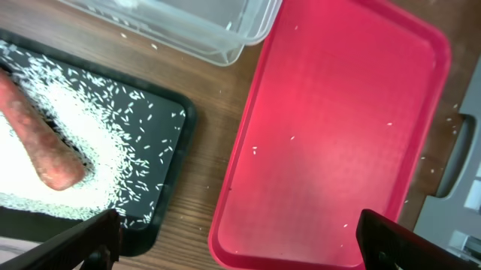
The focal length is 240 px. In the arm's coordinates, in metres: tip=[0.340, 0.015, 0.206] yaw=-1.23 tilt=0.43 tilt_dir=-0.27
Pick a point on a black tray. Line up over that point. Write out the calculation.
Black tray: at (27, 226)
Where the gripper would land: (196, 143)
Gap right in the picture: about -0.177 m
Gap up in the picture: about -0.080 m
Picture right, in the arm's axes = (cos(yaw), sin(yaw)) = (cos(-1.23), sin(-1.23)) = (0.334, -0.942)
Picture up, in the arm's axes = (-sin(yaw), cos(yaw)) = (0.942, 0.334)
Move = gap right * picture right + gap up * picture up = -0.177 * (0.334, -0.942) + (-0.080) * (0.942, 0.334) = (-0.134, 0.140) m
Target = tip + move = (0.340, 0.015) + (-0.134, 0.140) = (0.206, 0.155) m
Length of the move = sqrt((-0.134)^2 + 0.140^2) = 0.194 m
Already lined up (within 0.02 m)? 0.194 >= 0.02, so no
